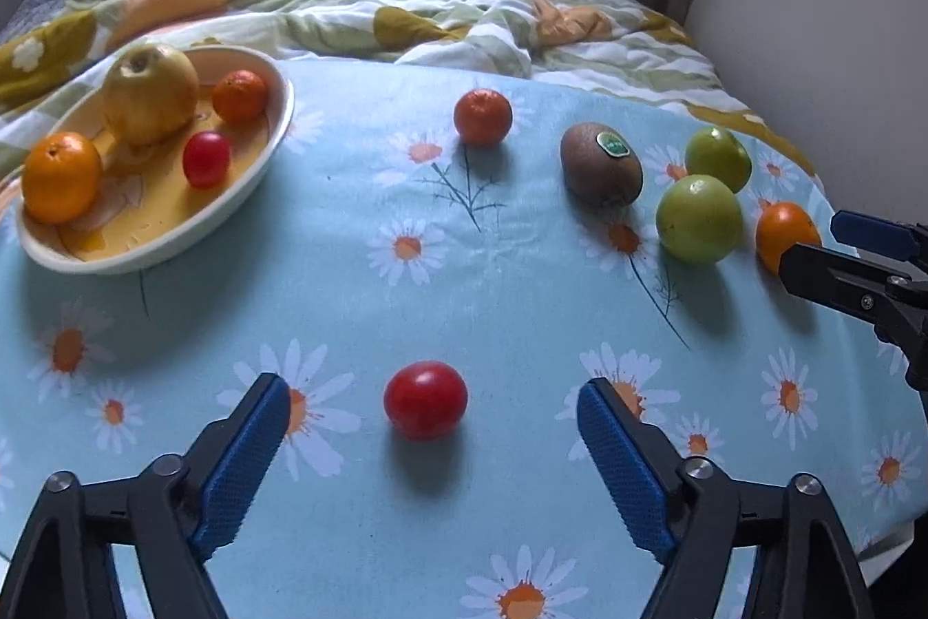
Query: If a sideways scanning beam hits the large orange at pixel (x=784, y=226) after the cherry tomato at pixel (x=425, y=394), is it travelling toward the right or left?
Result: Right
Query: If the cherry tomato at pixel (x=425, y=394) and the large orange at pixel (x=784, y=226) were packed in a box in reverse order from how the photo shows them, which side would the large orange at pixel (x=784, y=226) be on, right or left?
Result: Left
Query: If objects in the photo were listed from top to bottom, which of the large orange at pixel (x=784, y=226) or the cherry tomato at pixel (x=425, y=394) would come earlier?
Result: The large orange
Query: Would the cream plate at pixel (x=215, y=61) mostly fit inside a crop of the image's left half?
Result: Yes
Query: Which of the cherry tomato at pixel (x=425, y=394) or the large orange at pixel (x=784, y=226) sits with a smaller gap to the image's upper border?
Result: The large orange
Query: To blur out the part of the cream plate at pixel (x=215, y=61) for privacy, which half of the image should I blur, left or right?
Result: Left
